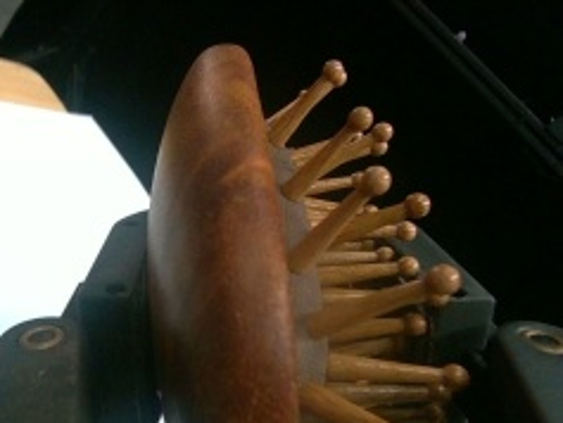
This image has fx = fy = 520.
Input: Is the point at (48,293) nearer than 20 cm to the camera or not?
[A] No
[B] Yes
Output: [A] No
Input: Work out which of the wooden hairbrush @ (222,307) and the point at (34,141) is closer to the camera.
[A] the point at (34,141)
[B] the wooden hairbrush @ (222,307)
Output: [B] the wooden hairbrush @ (222,307)
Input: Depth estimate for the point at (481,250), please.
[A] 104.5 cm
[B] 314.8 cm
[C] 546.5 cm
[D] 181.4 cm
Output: [A] 104.5 cm
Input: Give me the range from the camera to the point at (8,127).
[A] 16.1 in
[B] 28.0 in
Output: [A] 16.1 in
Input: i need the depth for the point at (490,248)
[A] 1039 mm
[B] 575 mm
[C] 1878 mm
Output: [A] 1039 mm
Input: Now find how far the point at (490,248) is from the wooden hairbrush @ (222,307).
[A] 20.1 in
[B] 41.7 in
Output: [B] 41.7 in
